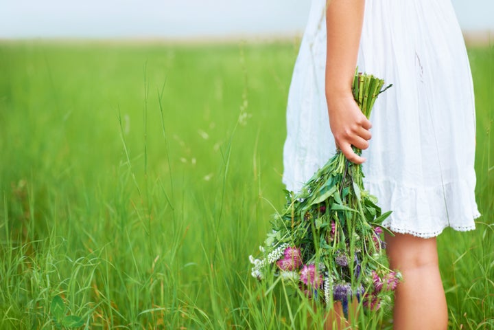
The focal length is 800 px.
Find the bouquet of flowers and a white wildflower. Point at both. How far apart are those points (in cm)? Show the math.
Bouquet of flowers: pixel (332, 232), depth ~ 151.9 cm
White wildflower: pixel (328, 287), depth ~ 150.8 cm
Gap across the image ~ 10.4 cm
Depth gap = 151.9 - 150.8 = 1.1 cm
Straight-line distance = sqrt(gap across the image**2 + depth gap**2) = sqrt(10.4**2 + 1.1**2) = 10.5 cm
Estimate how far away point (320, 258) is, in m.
1.533
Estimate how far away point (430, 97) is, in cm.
160.2
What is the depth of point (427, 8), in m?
1.605
